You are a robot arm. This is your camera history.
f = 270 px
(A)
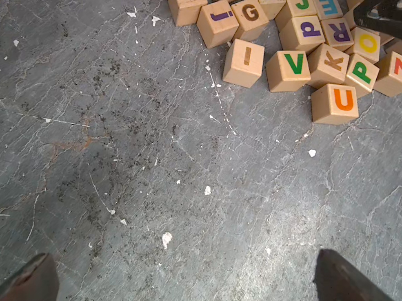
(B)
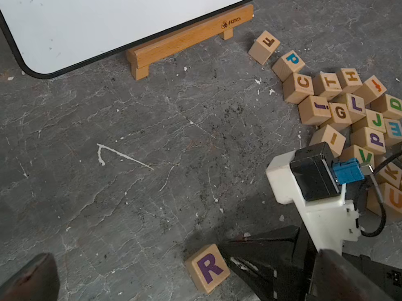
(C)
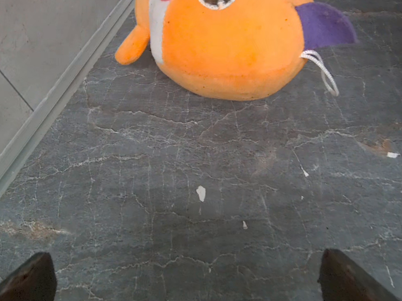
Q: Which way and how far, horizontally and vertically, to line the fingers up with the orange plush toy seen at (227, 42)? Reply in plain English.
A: Pointing the fingers straight at the orange plush toy seen at (227, 42) calls for a shift of 2.5 centimeters to the right and 5.1 centimeters up.
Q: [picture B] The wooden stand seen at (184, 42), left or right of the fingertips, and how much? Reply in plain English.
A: In the left-right direction, the wooden stand seen at (184, 42) is displaced from the claw by 0.1 centimeters to the left.
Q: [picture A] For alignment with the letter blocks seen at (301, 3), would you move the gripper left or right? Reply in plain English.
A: The lateral correction needed for the letter blocks seen at (301, 3) is to the right.
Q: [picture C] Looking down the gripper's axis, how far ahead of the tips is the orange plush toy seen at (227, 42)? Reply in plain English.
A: The gripper's remaining advance to be level with the orange plush toy seen at (227, 42) is 10.0 centimeters.
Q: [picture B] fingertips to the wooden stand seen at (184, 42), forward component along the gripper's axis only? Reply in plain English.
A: Projected onto the approach axis, the distance from the fingertips to the wooden stand seen at (184, 42) comes to 27.8 centimeters.
